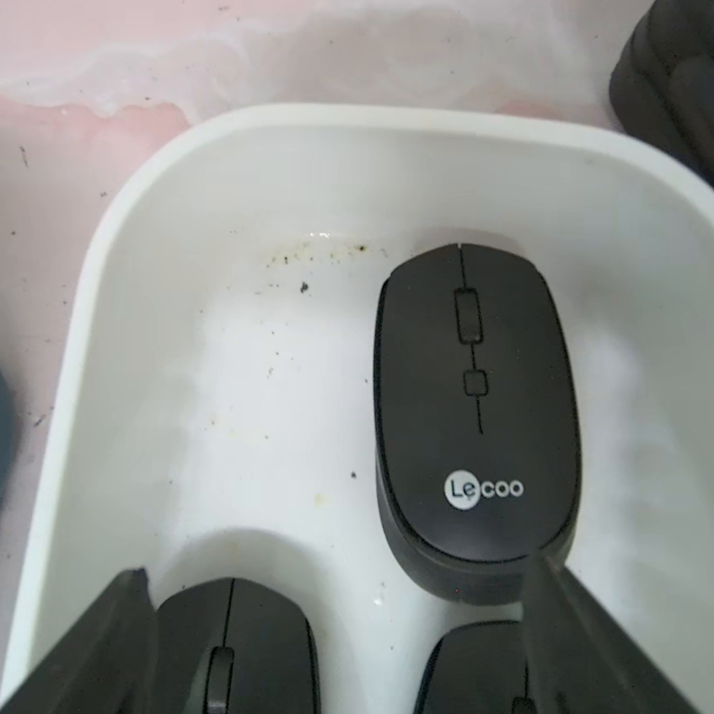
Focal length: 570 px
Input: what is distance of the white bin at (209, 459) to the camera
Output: The camera is 7.5 inches from the white bin at (209, 459).
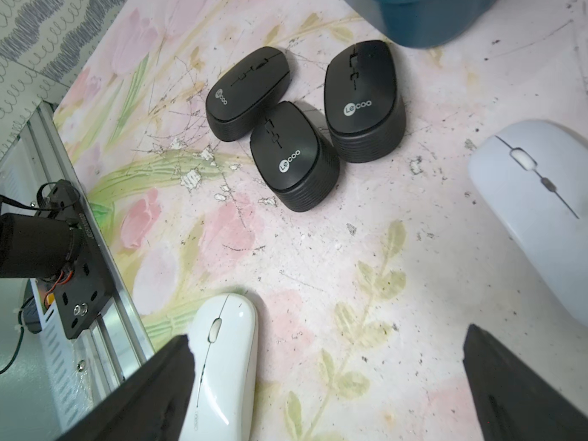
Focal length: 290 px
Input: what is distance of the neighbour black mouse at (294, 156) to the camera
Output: The camera is 8.5 inches from the neighbour black mouse at (294, 156).
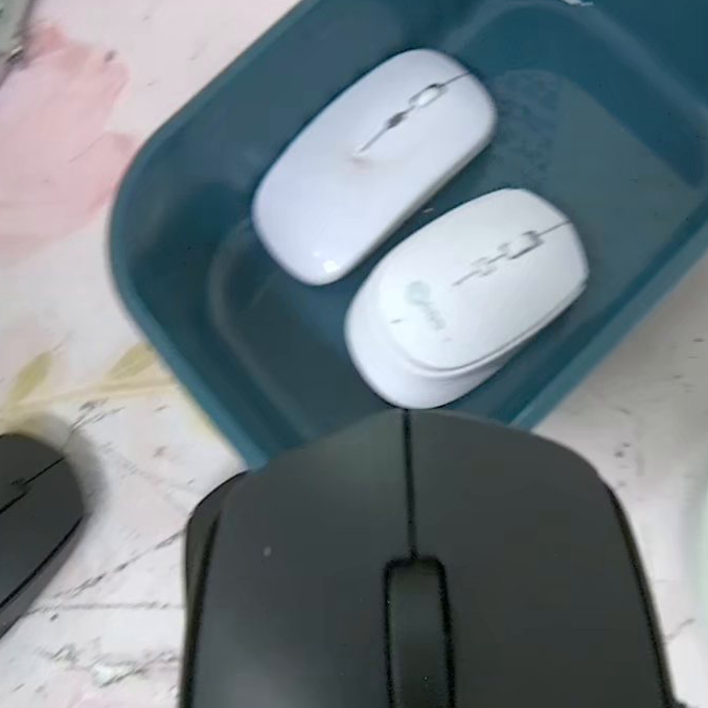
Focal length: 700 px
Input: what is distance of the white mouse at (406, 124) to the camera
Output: The camera is 11.4 inches from the white mouse at (406, 124).
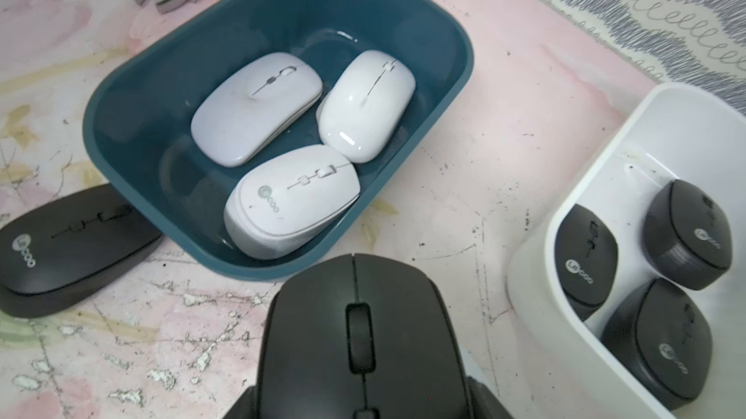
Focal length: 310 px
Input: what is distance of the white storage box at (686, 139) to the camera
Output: The camera is 10.8 inches from the white storage box at (686, 139).
